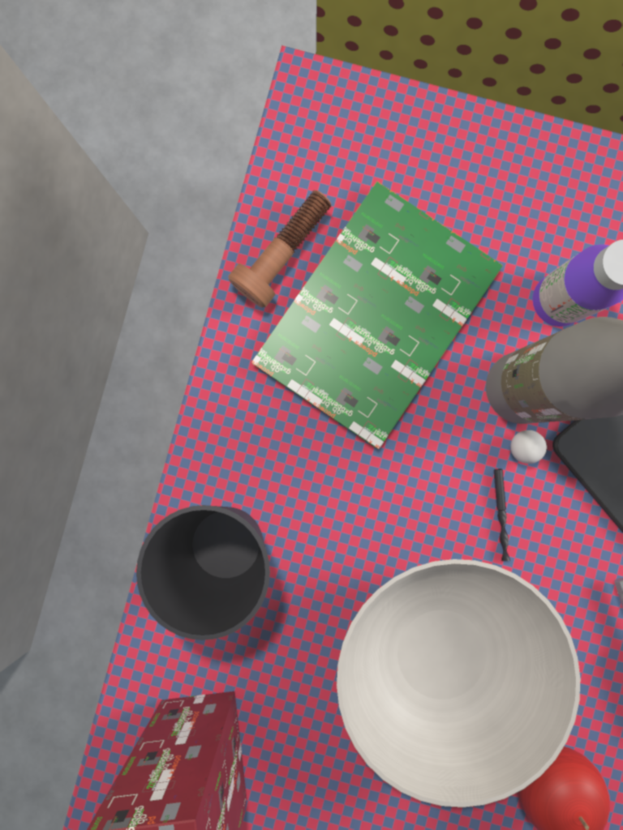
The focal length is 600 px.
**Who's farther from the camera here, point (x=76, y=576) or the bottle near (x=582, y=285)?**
Point (x=76, y=576) is the more distant one.

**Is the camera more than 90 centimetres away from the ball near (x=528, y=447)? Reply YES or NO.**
NO

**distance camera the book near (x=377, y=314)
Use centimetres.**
About 48.1 centimetres.

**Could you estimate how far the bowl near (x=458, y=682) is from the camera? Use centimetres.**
47.6 centimetres.

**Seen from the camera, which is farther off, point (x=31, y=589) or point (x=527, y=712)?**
It's point (x=31, y=589).

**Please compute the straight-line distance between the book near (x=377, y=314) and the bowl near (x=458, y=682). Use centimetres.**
It comes to 30.2 centimetres.

